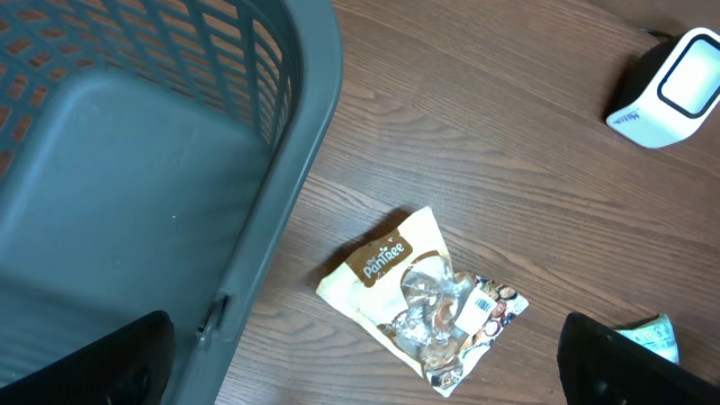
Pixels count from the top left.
Query: left or right to line up w/ the packet seen at column 435, row 313?
Result: right
Query: The packet seen at column 435, row 313 — how far ahead of the fingertips along the approach axis?
Result: about 24.8 cm
